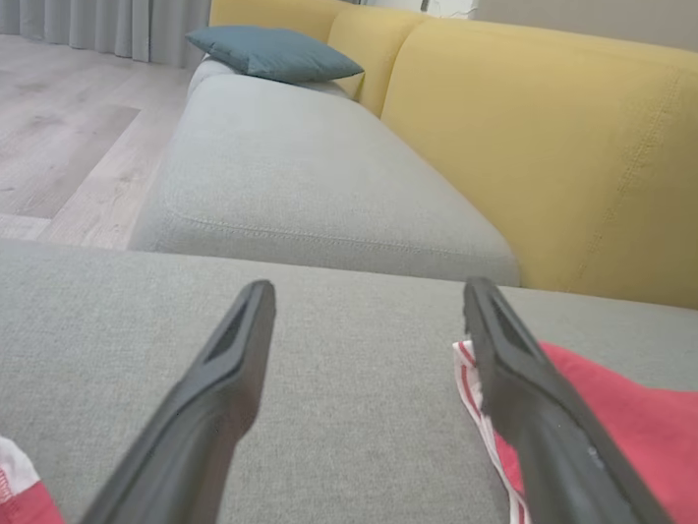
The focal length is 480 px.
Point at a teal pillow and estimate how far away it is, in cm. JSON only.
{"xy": [280, 55], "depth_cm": 159.9}
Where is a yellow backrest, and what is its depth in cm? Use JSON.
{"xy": [608, 141], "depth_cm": 67.2}
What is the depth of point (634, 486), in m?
0.060
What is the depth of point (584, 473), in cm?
6.2
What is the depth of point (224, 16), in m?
2.590
